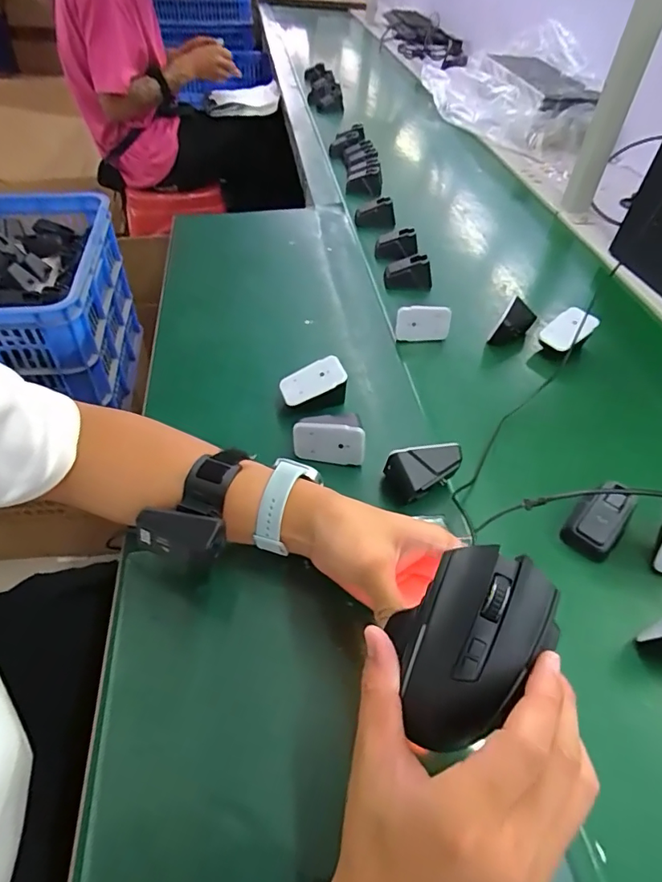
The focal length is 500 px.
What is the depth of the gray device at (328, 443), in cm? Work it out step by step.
Edges: (292, 440), (365, 440)
Real span ≈ 7.0 cm
Span in pixels = 365 - 292 = 73 px
Distance = focal length × real span / span in pixels = 500 × 7.0 / 73 = 47.9 cm
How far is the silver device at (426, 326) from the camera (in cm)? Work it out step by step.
Edges: (395, 324), (450, 324)
Real span ≈ 7.0 cm
Span in pixels = 450 - 395 = 55 px
Distance = focal length × real span / span in pixels = 500 × 7.0 / 55 = 63.6 cm
